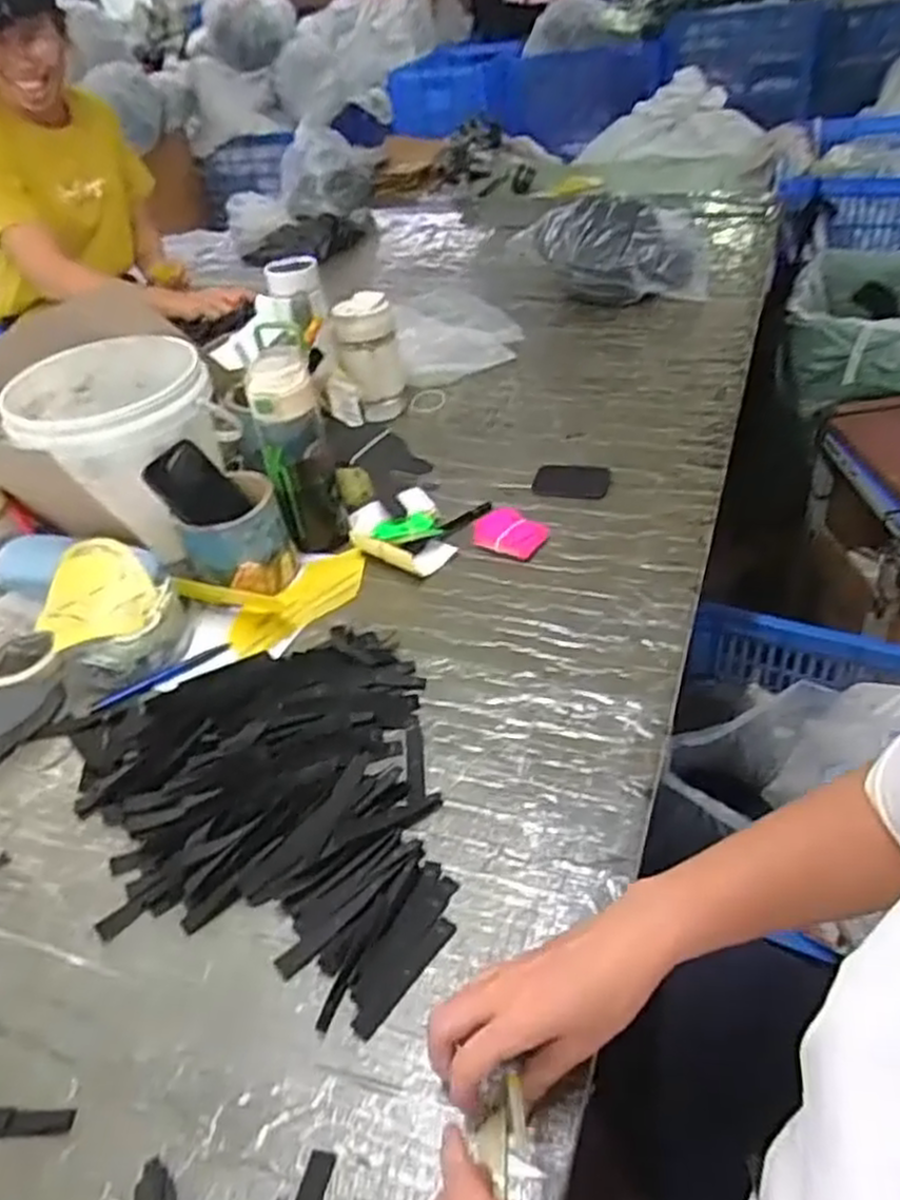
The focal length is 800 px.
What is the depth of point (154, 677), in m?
0.772
